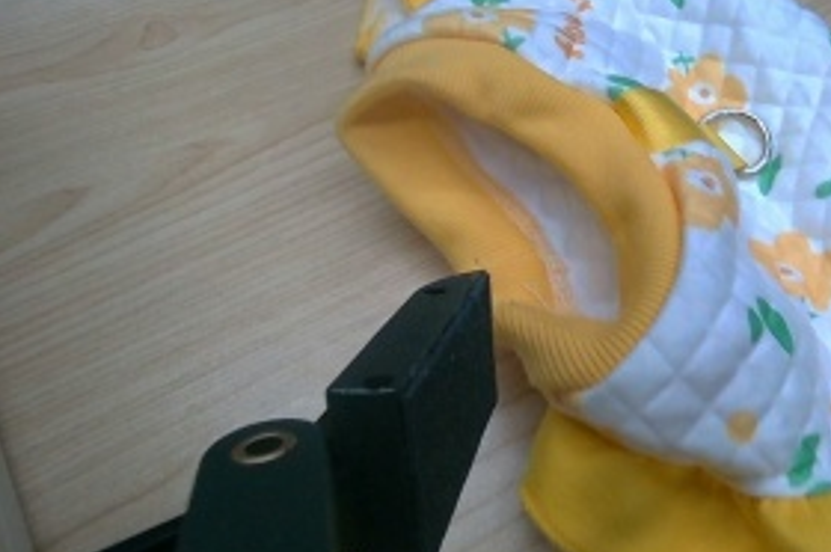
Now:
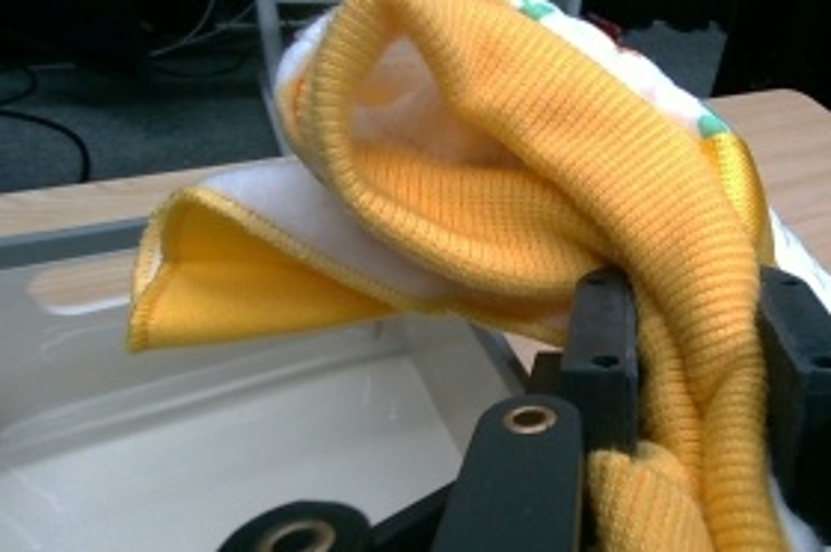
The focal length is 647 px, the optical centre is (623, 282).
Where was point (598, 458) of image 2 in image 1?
moved
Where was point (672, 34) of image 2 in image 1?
out of view
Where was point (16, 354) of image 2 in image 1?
out of view
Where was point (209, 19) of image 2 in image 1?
out of view
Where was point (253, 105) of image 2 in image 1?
out of view
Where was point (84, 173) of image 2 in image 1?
out of view
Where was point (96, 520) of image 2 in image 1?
out of view
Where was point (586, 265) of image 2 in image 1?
moved
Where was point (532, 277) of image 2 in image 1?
moved
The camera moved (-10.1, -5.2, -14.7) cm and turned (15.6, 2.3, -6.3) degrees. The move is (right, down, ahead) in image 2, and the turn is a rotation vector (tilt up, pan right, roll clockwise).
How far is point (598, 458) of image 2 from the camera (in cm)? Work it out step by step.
In image 1: it moved, so can't triangulate
Depth by eye ≈ 7.5 cm
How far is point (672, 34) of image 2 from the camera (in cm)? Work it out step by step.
In image 1: out of view, so can't triangulate
Depth by eye ≈ 240.5 cm
